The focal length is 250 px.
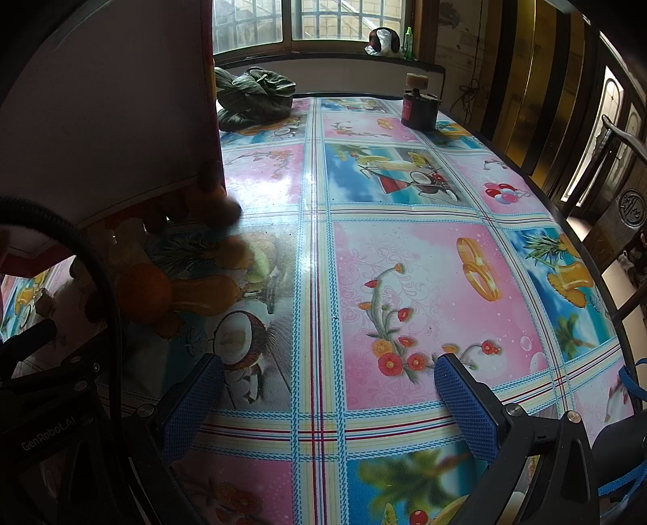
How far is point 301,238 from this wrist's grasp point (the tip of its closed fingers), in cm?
7.8

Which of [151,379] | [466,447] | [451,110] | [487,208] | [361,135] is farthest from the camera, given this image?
[451,110]

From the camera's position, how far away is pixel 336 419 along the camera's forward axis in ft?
0.322

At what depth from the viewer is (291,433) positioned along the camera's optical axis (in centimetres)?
9.4

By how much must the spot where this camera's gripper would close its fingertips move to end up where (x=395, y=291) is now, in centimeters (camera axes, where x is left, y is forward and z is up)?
(-3.8, 0.8, 3.4)

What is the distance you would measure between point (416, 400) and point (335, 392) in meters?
0.039

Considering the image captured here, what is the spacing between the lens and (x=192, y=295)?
0.138m

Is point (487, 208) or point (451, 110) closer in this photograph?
point (487, 208)

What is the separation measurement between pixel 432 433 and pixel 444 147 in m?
0.333

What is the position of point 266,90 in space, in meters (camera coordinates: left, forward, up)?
(0.094, 0.300, 0.315)

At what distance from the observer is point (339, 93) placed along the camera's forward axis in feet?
1.441

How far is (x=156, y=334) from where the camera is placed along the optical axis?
0.397ft

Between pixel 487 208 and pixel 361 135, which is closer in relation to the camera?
pixel 487 208

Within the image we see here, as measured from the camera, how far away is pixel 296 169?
0.218 meters

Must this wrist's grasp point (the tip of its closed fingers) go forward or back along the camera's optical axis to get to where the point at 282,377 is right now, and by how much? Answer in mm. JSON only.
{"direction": "back", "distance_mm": 19}

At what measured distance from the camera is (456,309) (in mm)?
129

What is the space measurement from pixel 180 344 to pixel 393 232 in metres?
0.152

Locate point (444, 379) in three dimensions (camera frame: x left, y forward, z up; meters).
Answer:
(-0.053, 0.098, -0.042)

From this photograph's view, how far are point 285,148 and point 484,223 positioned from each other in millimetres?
221

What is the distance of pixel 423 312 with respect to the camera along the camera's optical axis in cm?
12.9

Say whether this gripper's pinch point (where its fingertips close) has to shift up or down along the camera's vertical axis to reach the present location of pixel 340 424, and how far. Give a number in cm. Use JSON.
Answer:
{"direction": "down", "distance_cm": 2.3}

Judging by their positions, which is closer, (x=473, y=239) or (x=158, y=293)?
(x=158, y=293)

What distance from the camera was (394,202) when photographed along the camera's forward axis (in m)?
0.187

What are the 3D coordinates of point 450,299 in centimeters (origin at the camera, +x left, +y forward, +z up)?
(-7.3, 13.3, -0.8)

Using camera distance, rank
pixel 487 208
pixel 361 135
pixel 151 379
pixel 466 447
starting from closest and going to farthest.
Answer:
pixel 466 447
pixel 151 379
pixel 487 208
pixel 361 135

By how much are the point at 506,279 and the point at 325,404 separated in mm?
144

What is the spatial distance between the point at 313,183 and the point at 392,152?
119 millimetres
